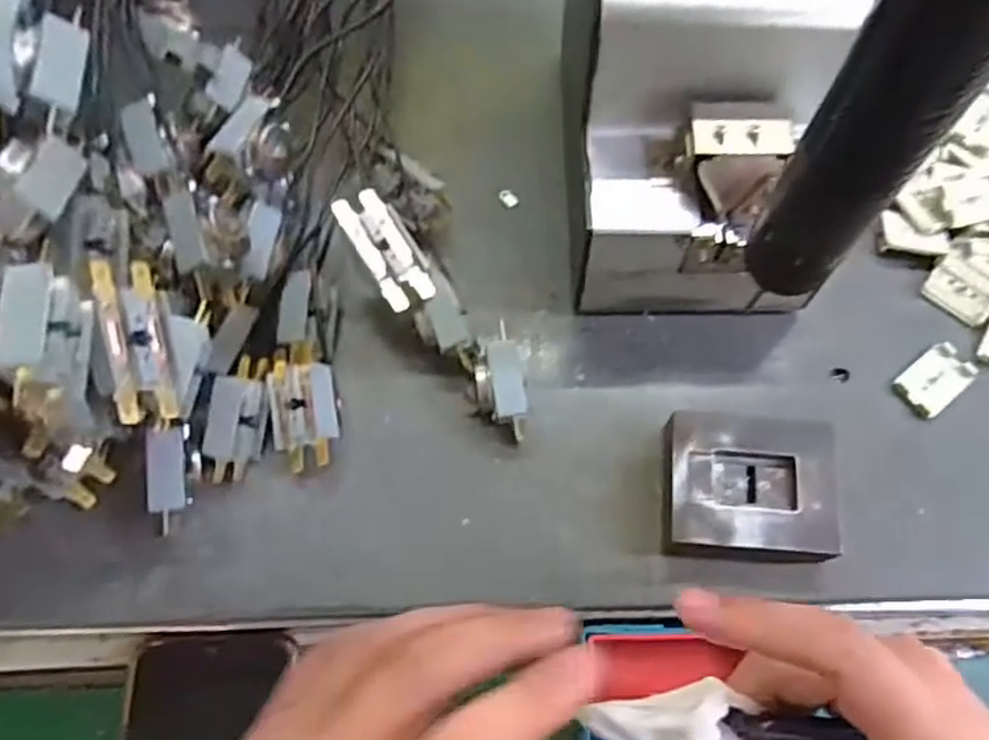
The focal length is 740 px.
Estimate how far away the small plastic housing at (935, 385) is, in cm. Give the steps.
Endpoints: (957, 351), (906, 403)
True size ≈ 4.0 cm
Size in the image = √((957 - 906)² + (403 - 351)²) = 73 px
Distance = focal length × true size / size in the image = 740 × 4.0 / 73 = 40.5 cm
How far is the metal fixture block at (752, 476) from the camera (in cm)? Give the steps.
Endpoints: (665, 485), (837, 485)
True size ≈ 8.5 cm
Size in the image = 837 - 665 = 172 px
Distance = focal length × true size / size in the image = 740 × 8.5 / 172 = 36.6 cm
